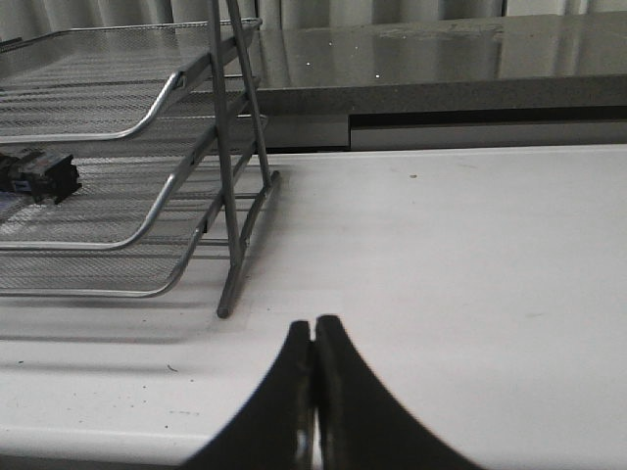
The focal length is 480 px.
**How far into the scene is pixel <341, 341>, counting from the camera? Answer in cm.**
10 centimeters.

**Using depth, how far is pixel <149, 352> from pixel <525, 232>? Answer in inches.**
14 inches.

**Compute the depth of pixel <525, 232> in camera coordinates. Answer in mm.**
475 millimeters.

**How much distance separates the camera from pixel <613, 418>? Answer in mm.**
289 millimeters.

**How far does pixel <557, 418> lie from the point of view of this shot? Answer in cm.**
29 centimeters.

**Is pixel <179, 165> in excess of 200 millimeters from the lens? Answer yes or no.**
Yes.

